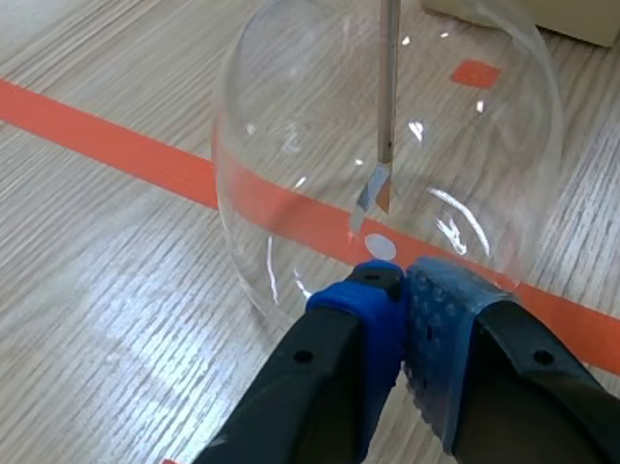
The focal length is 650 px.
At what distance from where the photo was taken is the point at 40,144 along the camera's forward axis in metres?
0.259

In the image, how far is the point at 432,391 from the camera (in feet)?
0.420

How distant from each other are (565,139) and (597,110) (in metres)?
0.025

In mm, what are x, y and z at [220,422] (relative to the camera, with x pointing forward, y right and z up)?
(179, -25, -53)

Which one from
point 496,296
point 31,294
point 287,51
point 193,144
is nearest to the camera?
point 496,296

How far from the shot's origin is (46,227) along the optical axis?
9.06 inches

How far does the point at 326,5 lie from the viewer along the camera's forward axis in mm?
131

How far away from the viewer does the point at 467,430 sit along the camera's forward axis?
0.385 ft

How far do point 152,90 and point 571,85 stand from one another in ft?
0.589

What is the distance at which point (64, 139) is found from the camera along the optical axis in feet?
0.854

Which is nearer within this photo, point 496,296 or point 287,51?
point 496,296

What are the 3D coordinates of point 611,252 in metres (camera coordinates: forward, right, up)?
(0.214, 0.103, -0.007)

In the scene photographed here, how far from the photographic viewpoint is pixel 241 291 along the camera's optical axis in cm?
20.8

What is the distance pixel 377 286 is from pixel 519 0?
22.1 centimetres

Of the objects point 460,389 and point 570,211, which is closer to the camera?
point 460,389

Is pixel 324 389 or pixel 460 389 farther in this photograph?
pixel 460 389

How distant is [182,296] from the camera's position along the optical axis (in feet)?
0.684

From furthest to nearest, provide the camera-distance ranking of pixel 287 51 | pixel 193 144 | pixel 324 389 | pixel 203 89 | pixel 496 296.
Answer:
pixel 203 89
pixel 193 144
pixel 287 51
pixel 496 296
pixel 324 389

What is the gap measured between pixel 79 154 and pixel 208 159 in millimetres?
50

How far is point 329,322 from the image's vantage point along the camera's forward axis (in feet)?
0.371

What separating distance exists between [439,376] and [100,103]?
20.5 cm

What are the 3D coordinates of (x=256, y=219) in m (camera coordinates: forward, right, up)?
(0.217, -0.018, 0.004)

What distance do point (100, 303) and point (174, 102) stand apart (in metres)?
0.101
